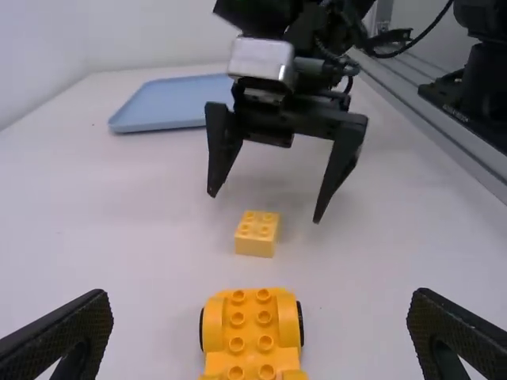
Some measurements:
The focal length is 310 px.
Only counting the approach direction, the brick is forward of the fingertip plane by 14.0 centimeters.
